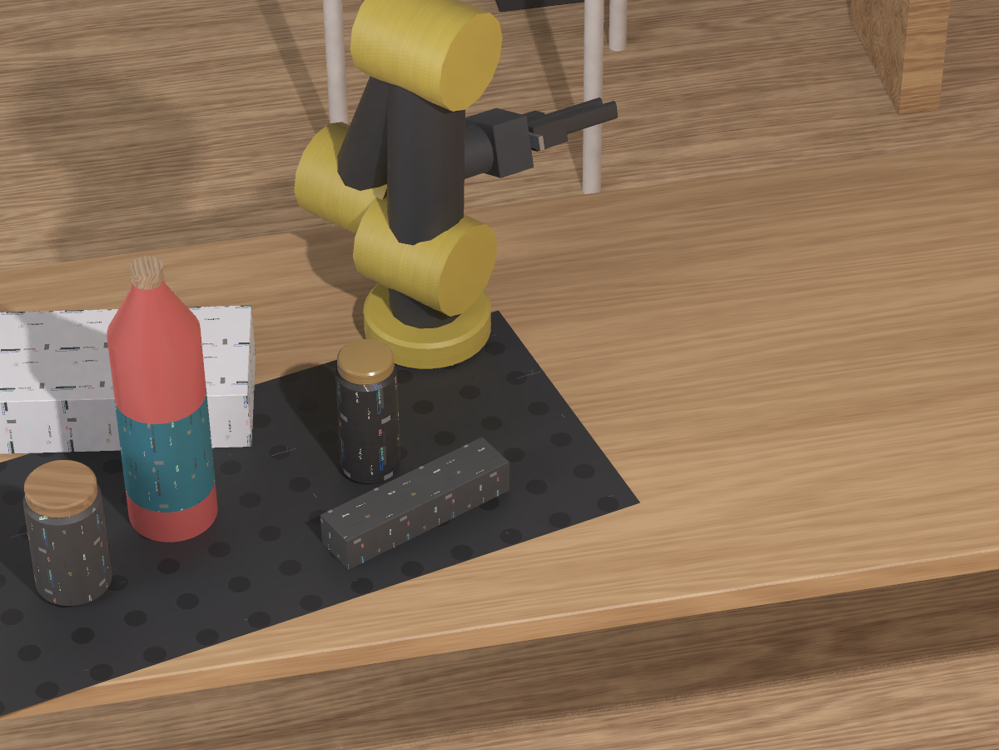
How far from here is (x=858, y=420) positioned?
3.087 metres

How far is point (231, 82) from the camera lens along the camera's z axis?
4744mm

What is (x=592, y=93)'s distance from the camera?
439.1 cm

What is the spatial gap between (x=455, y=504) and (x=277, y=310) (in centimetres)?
37.8

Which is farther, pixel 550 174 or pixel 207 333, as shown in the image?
pixel 550 174

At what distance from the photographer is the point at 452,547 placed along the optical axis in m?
2.950

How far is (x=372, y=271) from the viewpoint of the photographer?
122.88 inches

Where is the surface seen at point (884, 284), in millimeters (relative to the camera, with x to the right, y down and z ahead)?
(415, -97, 3253)

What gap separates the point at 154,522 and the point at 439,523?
0.279 m

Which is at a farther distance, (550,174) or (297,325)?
(550,174)

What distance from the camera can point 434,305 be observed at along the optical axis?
3.093 metres

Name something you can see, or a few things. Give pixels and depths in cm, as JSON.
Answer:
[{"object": "jar", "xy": [368, 411], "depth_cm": 295.0}, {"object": "bottle", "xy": [161, 409], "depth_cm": 284.7}]

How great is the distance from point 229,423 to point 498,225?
1.491ft

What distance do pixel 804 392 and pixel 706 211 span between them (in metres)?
0.319

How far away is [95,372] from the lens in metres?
3.045

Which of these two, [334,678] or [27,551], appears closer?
[27,551]

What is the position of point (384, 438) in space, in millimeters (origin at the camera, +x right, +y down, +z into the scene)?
(-114, 63, 2980)

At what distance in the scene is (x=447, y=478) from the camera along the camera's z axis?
9.733 feet
